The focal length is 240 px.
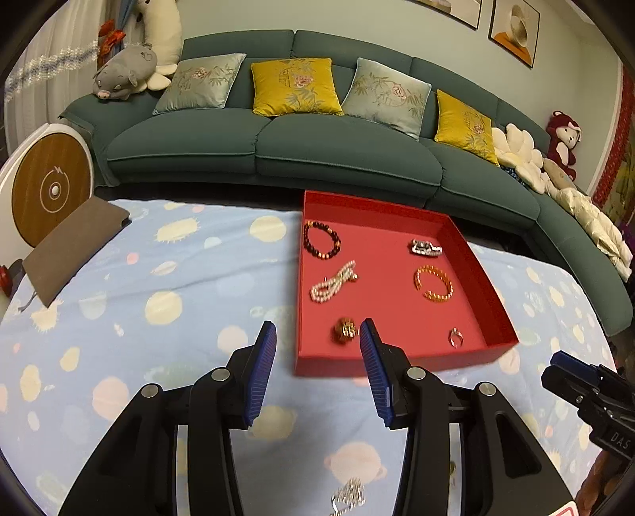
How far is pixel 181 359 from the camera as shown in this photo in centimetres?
18.8

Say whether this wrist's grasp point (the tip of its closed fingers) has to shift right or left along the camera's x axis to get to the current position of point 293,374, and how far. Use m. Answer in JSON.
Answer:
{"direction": "left", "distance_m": 0.022}

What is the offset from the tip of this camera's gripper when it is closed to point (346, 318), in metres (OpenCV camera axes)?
(0.027, 0.015, 0.106)

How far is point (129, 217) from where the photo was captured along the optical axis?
0.31 meters

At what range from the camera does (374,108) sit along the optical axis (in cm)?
98.5

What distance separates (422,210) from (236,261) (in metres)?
0.28

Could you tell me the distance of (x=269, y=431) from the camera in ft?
0.53

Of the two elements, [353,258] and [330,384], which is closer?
[330,384]

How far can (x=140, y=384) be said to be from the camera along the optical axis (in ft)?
0.52

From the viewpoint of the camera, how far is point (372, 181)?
82.4cm

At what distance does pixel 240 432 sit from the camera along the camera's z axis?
0.15 meters

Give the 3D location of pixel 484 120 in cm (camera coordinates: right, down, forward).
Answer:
(97.9, -86.4, 101.7)

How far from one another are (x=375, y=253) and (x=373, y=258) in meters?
0.01

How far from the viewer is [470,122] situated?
3.228 ft

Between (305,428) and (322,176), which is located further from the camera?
(322,176)

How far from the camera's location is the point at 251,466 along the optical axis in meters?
0.14

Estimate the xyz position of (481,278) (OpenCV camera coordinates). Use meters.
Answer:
(0.214, 0.015, 0.274)

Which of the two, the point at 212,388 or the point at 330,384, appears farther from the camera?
the point at 330,384

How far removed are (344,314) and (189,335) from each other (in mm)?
159

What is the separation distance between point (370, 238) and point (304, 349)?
0.20 metres

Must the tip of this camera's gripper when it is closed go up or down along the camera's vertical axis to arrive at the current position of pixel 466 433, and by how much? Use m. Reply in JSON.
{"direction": "down", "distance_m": 0.020}

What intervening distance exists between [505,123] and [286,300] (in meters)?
1.92

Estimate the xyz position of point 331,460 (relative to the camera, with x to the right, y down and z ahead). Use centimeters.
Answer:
(1.0, 15.2, 15.0)

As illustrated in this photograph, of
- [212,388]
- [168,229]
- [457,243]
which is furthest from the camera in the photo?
[457,243]

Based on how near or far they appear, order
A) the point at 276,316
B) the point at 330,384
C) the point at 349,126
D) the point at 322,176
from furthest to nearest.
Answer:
the point at 349,126 → the point at 322,176 → the point at 276,316 → the point at 330,384

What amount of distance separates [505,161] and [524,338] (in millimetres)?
1269

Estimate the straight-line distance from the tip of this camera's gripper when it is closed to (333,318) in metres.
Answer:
0.12
